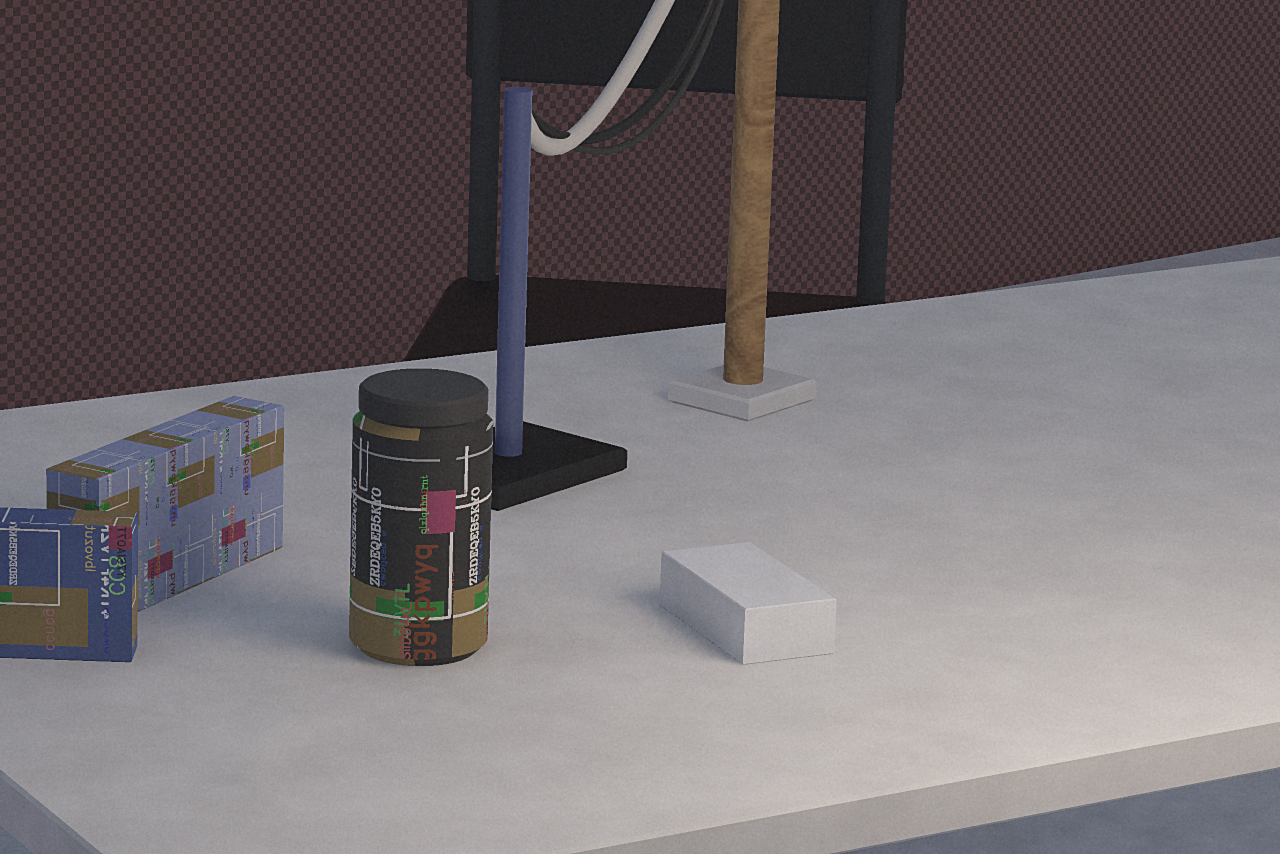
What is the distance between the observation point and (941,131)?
607.6cm

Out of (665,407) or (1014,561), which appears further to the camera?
(665,407)

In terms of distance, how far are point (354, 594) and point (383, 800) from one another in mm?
220

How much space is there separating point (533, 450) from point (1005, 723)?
1.621 feet

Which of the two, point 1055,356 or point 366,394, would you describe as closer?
point 366,394

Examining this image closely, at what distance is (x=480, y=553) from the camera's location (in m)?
2.379

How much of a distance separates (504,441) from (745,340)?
234 mm

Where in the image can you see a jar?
(420, 517)

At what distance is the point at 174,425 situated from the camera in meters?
2.500

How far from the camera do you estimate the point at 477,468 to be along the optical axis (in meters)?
2.362

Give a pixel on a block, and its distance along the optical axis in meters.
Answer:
[748, 603], 2.402 meters

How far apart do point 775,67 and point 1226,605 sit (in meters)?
0.514

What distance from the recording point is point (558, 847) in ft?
7.017

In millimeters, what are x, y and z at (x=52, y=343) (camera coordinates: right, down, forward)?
(-693, -99, 5239)

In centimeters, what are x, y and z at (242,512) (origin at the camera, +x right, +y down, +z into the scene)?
(-22.6, 4.9, 252.7)

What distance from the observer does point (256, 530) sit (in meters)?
2.543

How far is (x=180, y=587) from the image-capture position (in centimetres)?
248.4

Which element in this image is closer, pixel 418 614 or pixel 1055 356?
pixel 418 614

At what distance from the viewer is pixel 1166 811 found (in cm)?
428.4
